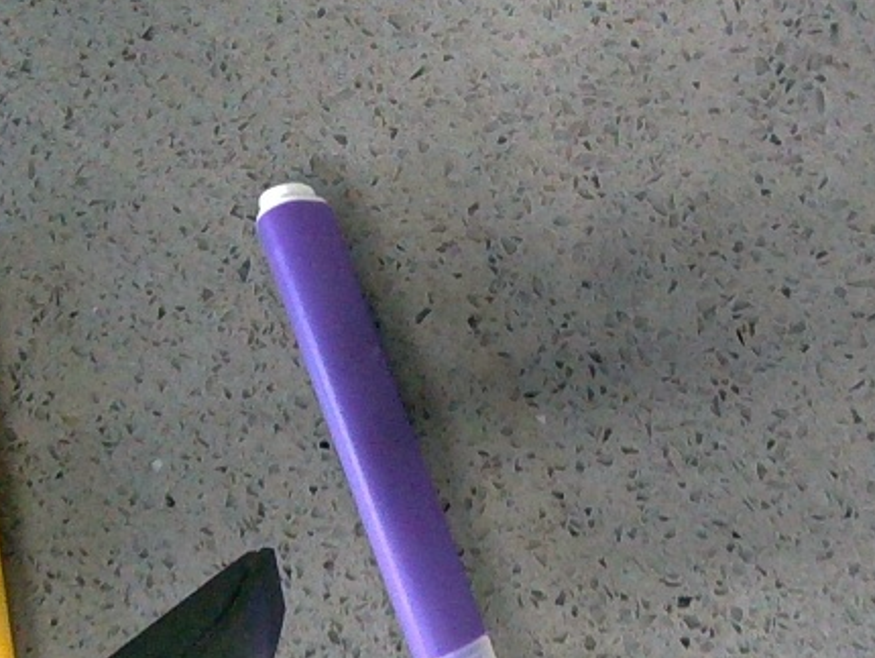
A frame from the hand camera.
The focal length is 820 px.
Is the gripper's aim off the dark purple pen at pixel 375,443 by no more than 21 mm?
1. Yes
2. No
2
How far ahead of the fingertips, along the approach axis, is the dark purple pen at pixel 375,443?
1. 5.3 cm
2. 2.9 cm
1
